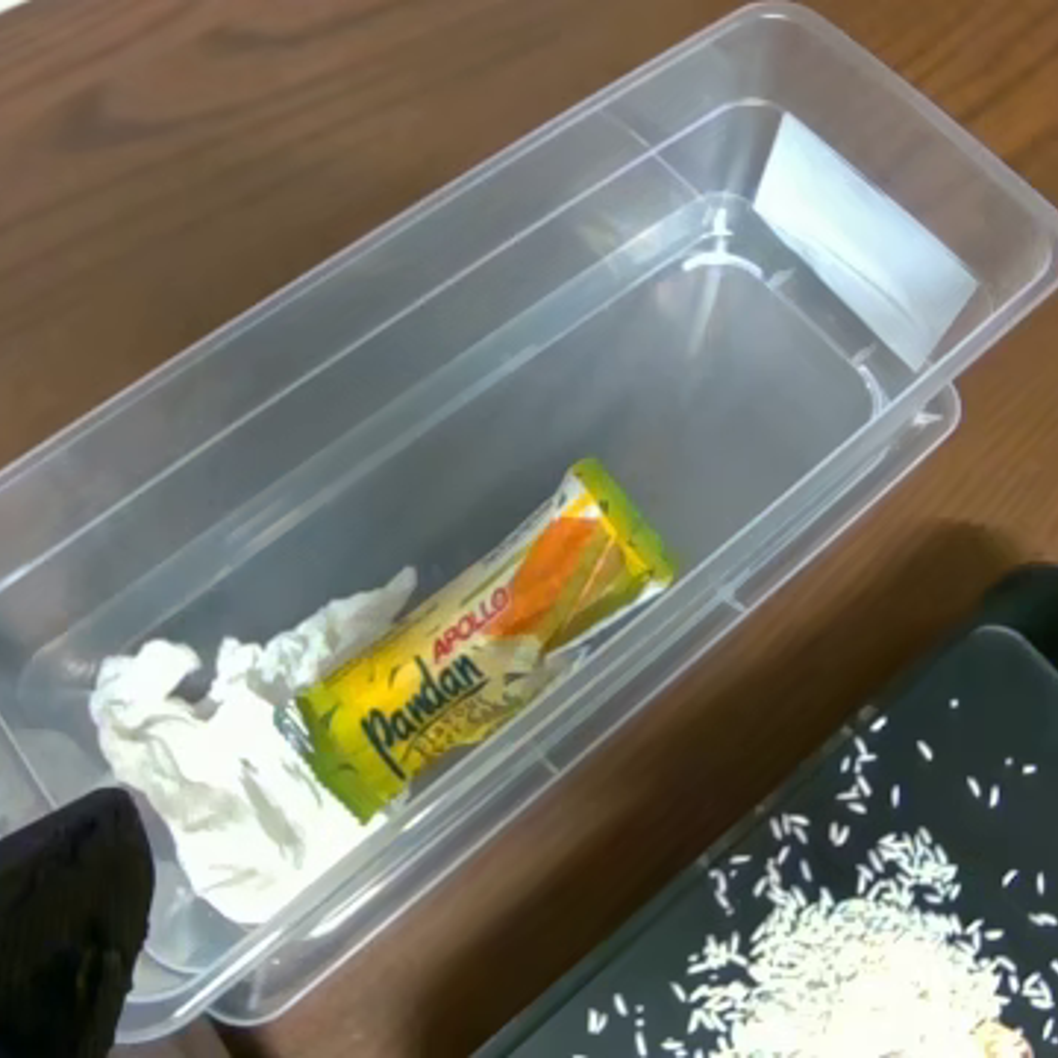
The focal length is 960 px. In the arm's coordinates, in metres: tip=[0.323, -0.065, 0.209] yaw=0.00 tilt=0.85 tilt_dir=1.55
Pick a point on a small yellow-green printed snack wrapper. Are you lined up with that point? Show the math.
Small yellow-green printed snack wrapper: at (448, 677)
Where the gripper would land if lowered straight down: (581, 930)
Offset right in the picture ≈ -0.044 m
Offset up in the picture ≈ 0.072 m
Picture right, in the arm's axes = (cos(yaw), sin(yaw)) = (cos(0.00), sin(0.00)) = (1.000, 0.000)
Picture up, in the arm's axes = (-sin(yaw), cos(yaw)) = (0.000, 1.000)
Move = offset right × picture right + offset up × picture up = -0.044 × (1.000, 0.000) + 0.072 × (0.000, 1.000) = (-0.044, 0.072) m
Goal = tip + move = (0.323, -0.065) + (-0.044, 0.072) = (0.279, 0.007) m
Length of the move = √((-0.044)² + 0.072²) = 0.084 m
Lined up (within 0.02 m)? 0.084 ≥ 0.02, so no
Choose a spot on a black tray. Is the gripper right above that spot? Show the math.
Black tray: at (1056, 692)
Where the gripper would land if lowered straight down: (581, 930)
Offset right in the picture ≈ 0.161 m
Offset up in the picture ≈ 0.076 m
Picture right, in the arm's axes = (cos(yaw), sin(yaw)) = (cos(0.00), sin(0.00)) = (1.000, 0.000)
Picture up, in the arm's axes = (-sin(yaw), cos(yaw)) = (0.000, 1.000)
Move = offset right × picture right + offset up × picture up = 0.161 × (1.000, 0.000) + 0.076 × (0.000, 1.000) = (0.161, 0.076) m
Goal = tip + move = (0.323, -0.065) + (0.161, 0.076) = (0.484, 0.011) m
Length of the move = √(0.161² + 0.076²) = 0.178 m
Lined up (within 0.02 m)? 0.178 ≥ 0.02, so no
